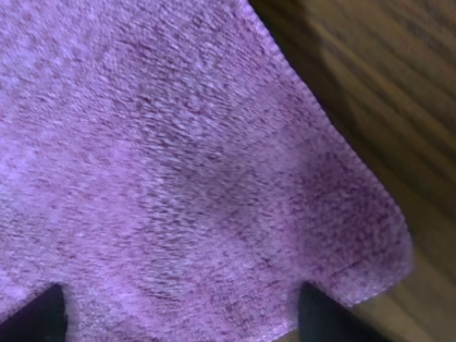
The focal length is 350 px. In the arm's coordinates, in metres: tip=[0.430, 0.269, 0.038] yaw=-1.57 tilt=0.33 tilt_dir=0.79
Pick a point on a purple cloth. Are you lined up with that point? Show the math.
Purple cloth: pixel (88, 143)
Where the gripper would land: (204, 244)
Error right in the image ≈ -0.047 m
Error up in the image ≈ 0.039 m
Image right, in the arm's axes = (cos(yaw), sin(yaw)) = (cos(-1.57), sin(-1.57)) = (0.001, -1.000)
Image up, in the arm's axes = (-sin(yaw), cos(yaw)) = (1.000, 0.001)
Move = error right × image right + error up × image up = -0.047 × (0.001, -1.000) + 0.039 × (1.000, 0.001) = (0.039, 0.047) m
Goal = tip + move = (0.430, 0.269) + (0.039, 0.047) = (0.469, 0.316) m
Length of the move = √(0.039² + 0.047²) = 0.061 m
Lined up (within 0.02 m)? 0.061 ≥ 0.02, so no
